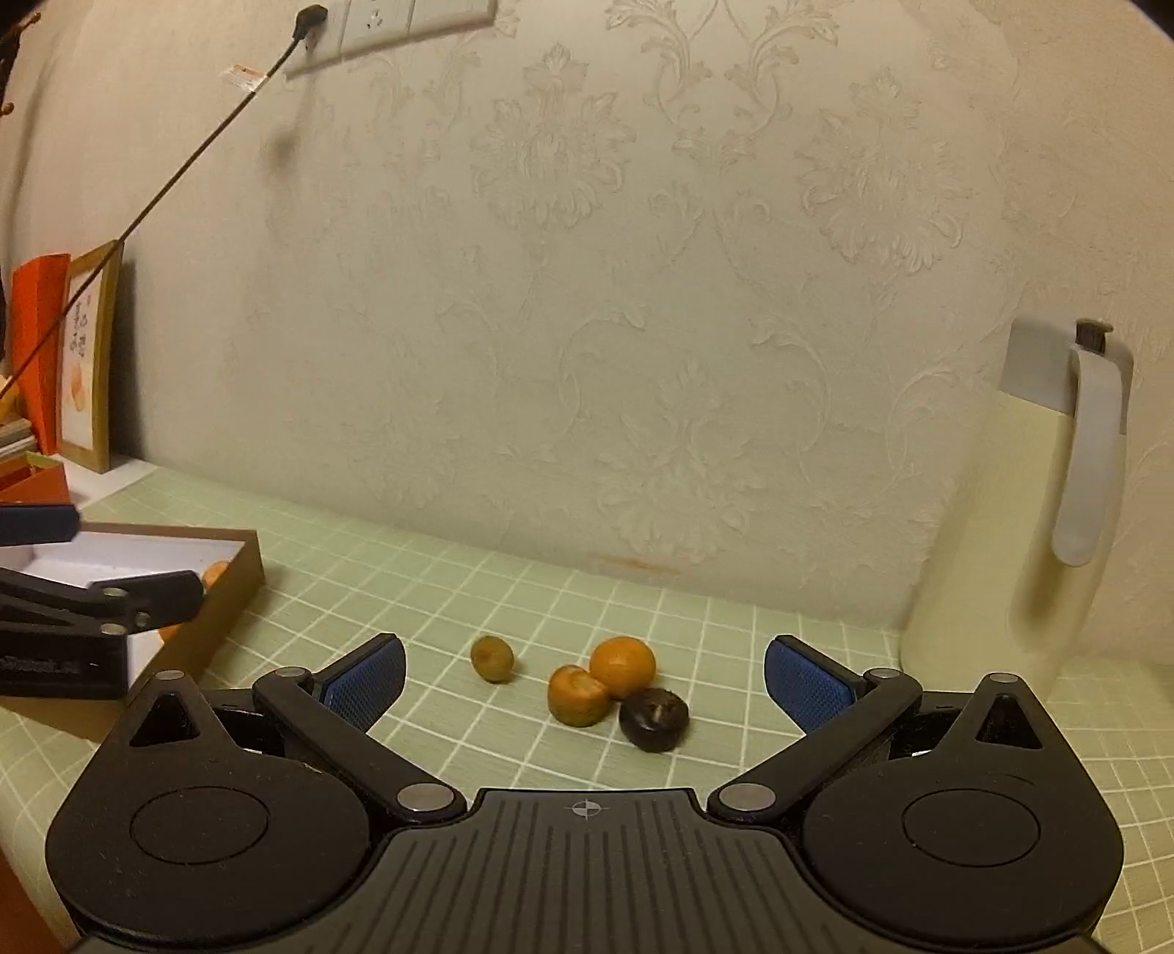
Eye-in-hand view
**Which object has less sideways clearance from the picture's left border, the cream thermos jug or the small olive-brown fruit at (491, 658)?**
The small olive-brown fruit.

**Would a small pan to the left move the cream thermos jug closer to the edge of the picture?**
Yes.

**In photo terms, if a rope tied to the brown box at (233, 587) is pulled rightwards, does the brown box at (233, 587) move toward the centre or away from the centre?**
Toward the centre.

